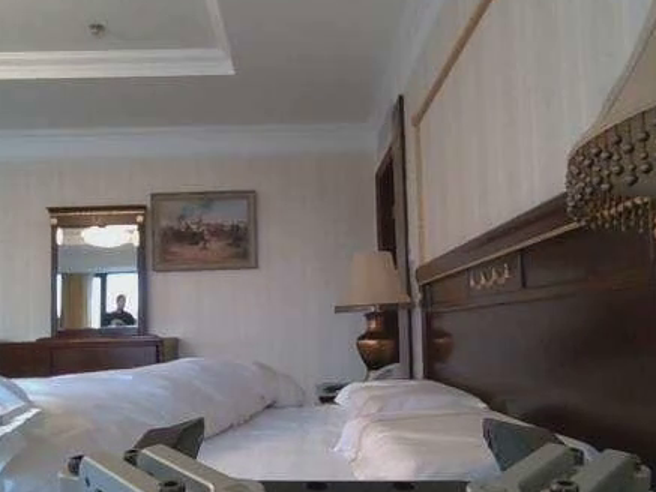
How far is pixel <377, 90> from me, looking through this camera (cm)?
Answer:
402.1 centimetres
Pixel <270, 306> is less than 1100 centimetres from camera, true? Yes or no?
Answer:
yes
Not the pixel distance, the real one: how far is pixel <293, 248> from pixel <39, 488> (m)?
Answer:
3.472 metres
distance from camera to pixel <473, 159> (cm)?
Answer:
211.3 centimetres
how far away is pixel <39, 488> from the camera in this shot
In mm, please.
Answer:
1050 millimetres
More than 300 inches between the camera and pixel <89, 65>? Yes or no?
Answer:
no
